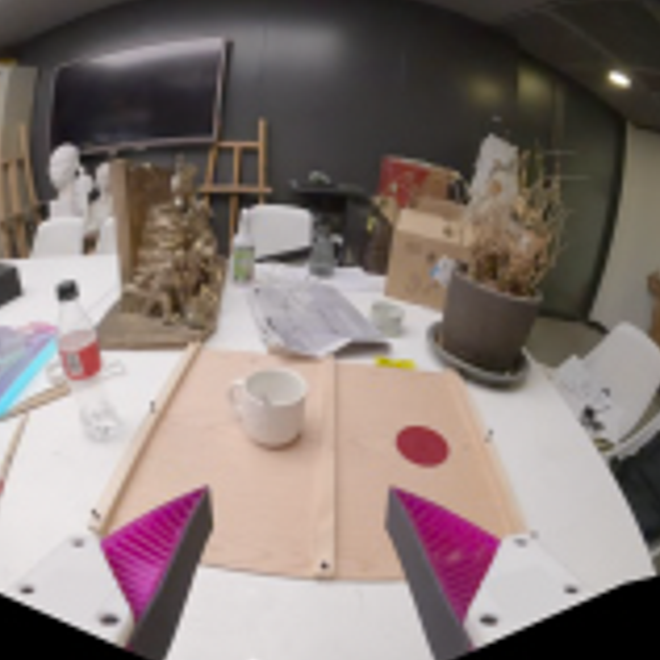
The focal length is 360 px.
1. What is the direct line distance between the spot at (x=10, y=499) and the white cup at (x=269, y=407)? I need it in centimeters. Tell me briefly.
They're about 41.2 cm apart.
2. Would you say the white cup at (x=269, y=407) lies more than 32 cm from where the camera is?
yep
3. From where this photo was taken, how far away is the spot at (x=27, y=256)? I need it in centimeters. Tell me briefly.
Its depth is about 213.5 cm.
